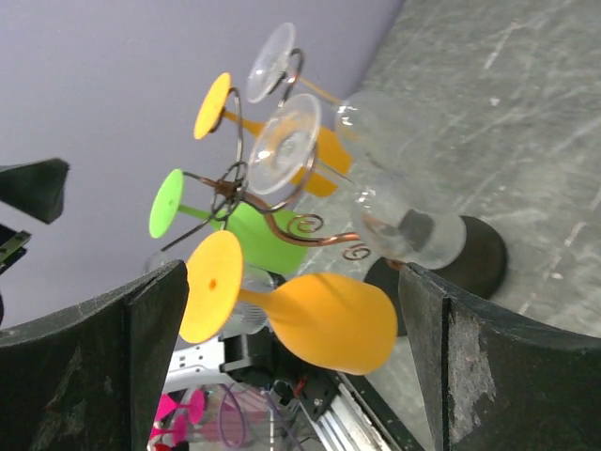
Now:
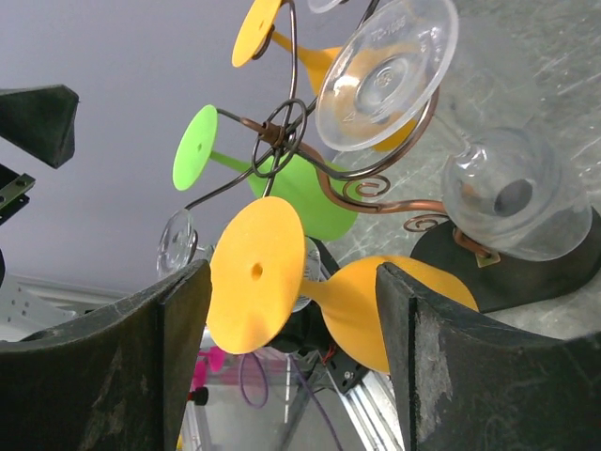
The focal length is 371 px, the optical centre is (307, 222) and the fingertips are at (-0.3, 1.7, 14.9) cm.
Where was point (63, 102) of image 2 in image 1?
[57, 170]
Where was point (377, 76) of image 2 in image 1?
[283, 145]
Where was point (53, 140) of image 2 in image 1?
[47, 201]
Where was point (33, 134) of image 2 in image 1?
[31, 199]
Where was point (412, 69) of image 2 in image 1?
[302, 140]
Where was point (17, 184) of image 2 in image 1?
[16, 239]
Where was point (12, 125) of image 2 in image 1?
[14, 193]
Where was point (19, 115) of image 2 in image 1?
[20, 184]
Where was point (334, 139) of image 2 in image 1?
[259, 187]
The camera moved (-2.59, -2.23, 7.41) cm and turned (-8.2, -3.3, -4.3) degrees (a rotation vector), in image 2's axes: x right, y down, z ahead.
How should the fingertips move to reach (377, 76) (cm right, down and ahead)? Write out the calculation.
Same point in image 1: (283, 145)
Lens distortion: small
Without the rotation = (283, 145) rotated by (8.2, 3.3, 4.3) degrees = (312, 87)
Shift in x = 312 − 377 = -65 px
Pixels from centre = 312 − 307 = 5 px
Depth = (focal length × move right − pixels from centre × move ahead) ÷ shift = (371 × (-2.59) − 5 × 7.41) ÷ (-65) = (-960.89 − 37.05) ÷ (-65) = -997.94 ÷ (-65) = 15.4 cm
Right of the camera = (x − centre x) × depth ÷ focal length = (377 − 307) × 15.4 ÷ 371 = 2.9 cm
Down from the camera = (y − centre y) × depth ÷ focal length = (76 − 222) × 15.4 ÷ 371 = -6.1 cm
Offset = (right, down, depth) − fingertips = (2.9, -6.1, 15.4) − (-0.3, 1.7, 14.9) = (3.2, -7.8, 0.5) cm
Between the fingers? no
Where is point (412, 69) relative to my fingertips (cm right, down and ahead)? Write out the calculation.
Same point in image 1: (302, 140)
Lens distortion: small
Without the rotation = (302, 140) rotated by (8.2, 3.3, 4.3) degrees = (332, 83)
Shift in x = 332 − 412 = -80 px
Pixels from centre = 332 − 307 = 25 px
Depth = (focal length × move right − pixels from centre × move ahead) ÷ shift = (371 × (-2.59) − 25 × 7.41) ÷ (-80) = (-960.89 − 185.25) ÷ (-80) = -1146.14 ÷ (-80) = 14.3 cm
Right of the camera = (x − centre x) × depth ÷ focal length = (412 − 307) × 14.3 ÷ 371 = 4.0 cm
Down from the camera = (y − centre y) × depth ÷ focal length = (69 − 222) × 14.3 ÷ 371 = -5.9 cm
Offset = (right, down, depth) − fingertips = (4.0, -5.9, 14.3) − (-0.3, 1.7, 14.9) = (4.3, -7.6, -0.6) cm
Between the fingers? no
